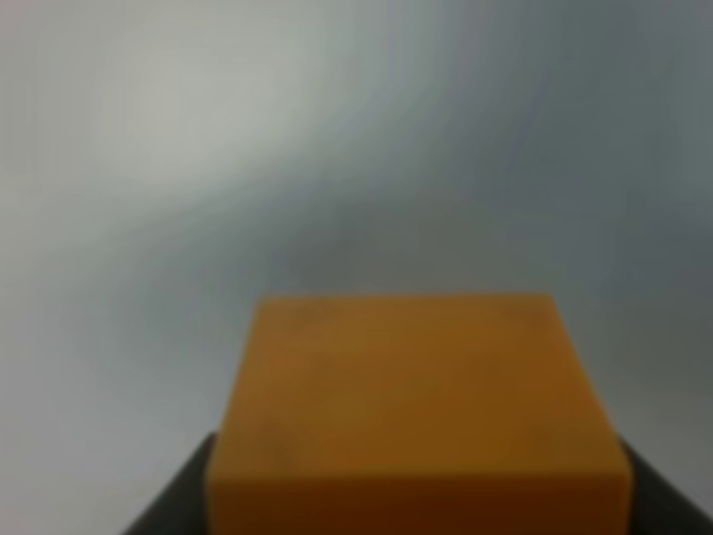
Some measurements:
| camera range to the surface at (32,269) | 19 cm |
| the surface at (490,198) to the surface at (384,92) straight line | 3 cm |
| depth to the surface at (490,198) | 18 cm |
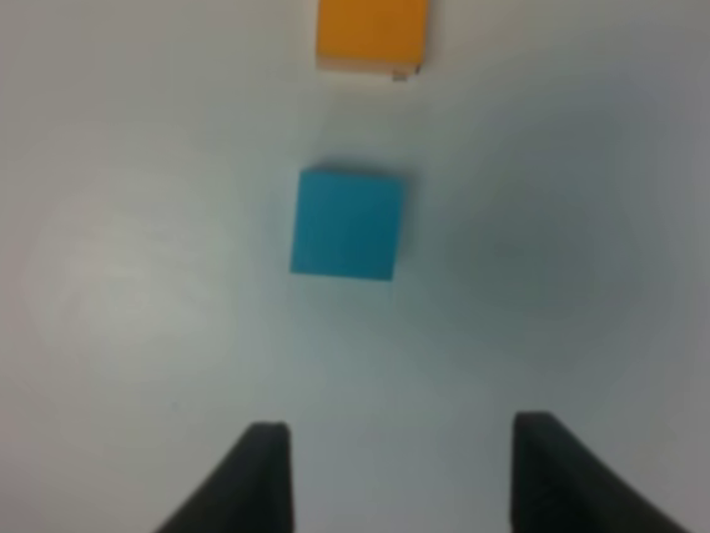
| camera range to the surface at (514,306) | 34 cm |
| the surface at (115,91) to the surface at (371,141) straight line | 11 cm |
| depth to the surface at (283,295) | 34 cm |
